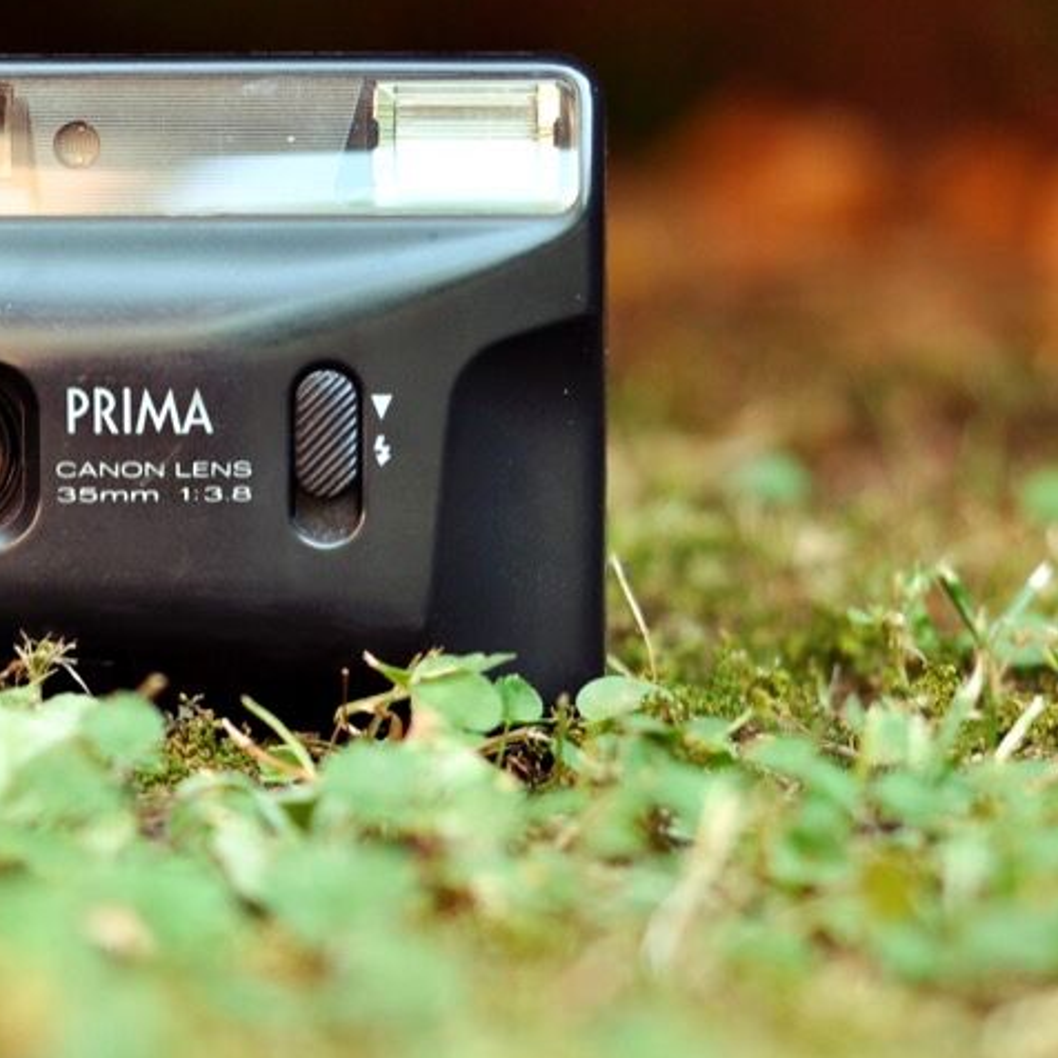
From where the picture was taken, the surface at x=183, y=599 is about 48.0 centimeters away.
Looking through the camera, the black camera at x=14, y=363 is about 47.9 centimeters away.
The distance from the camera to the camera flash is 48.2 centimeters.
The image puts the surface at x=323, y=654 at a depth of 48.1 centimeters.
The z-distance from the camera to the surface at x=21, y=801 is 44.7 centimeters.
